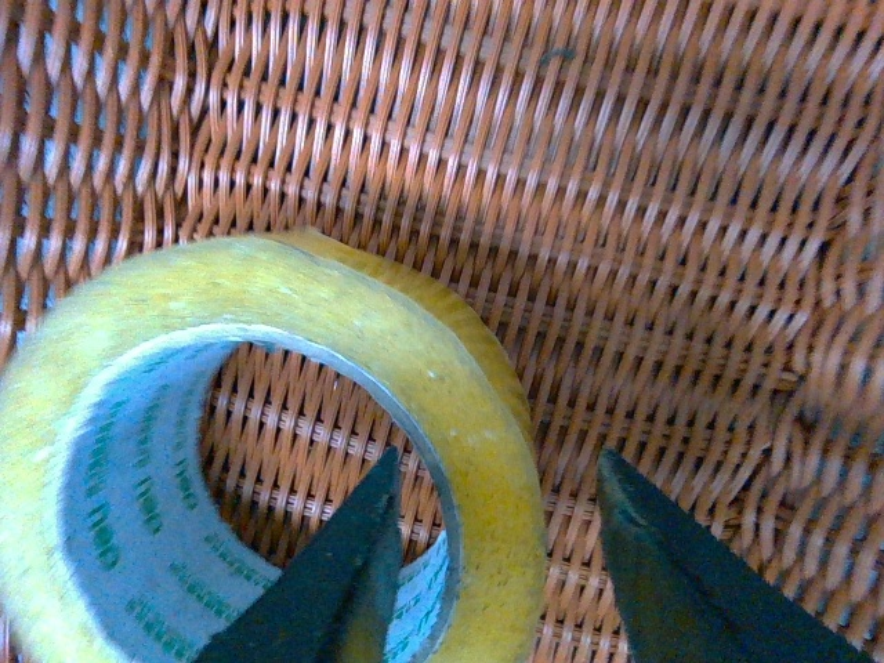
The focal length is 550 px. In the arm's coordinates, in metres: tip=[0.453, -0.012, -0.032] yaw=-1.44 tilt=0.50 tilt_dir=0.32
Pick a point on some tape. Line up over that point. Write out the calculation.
Tape: pixel (346, 316)
Spot straight below the gripper: (485, 461)
Gap right in the picture ≈ -0.025 m
Gap up in the picture ≈ 0.025 m
Picture right, in the arm's axes = (cos(yaw), sin(yaw)) = (cos(-1.44), sin(-1.44)) = (0.130, -0.991)
Picture up, in the arm's axes = (-sin(yaw), cos(yaw)) = (0.991, 0.130)
Move = gap right · picture right + gap up · picture up = -0.025 · (0.130, -0.991) + 0.025 · (0.991, 0.130) = (0.022, 0.028) m
Target = tip + move = (0.453, -0.012) + (0.022, 0.028) = (0.475, 0.016) m
Length of the move = √(0.022² + 0.028²) = 0.036 m
Lined up to begin with (within 0.02 m)? 0.036 ≥ 0.02, so no
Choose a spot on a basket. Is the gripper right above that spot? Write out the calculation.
Basket: pixel (622, 207)
Spot straight below the gripper: (485, 461)
Gap right in the picture ≈ 0.034 m
Gap up in the picture ≈ 0.057 m
Picture right, in the arm's axes = (cos(yaw), sin(yaw)) = (cos(-1.44), sin(-1.44)) = (0.130, -0.991)
Picture up, in the arm's axes = (-sin(yaw), cos(yaw)) = (0.991, 0.130)
Move = gap right · picture right + gap up · picture up = 0.034 · (0.130, -0.991) + 0.057 · (0.991, 0.130) = (0.061, -0.026) m
Target = tip + move = (0.453, -0.012) + (0.061, -0.026) = (0.514, -0.038) m
Length of the move = √(0.061² + (-0.026)²) = 0.066 m
Lined up (within 0.02 m)? 0.066 ≥ 0.02, so no
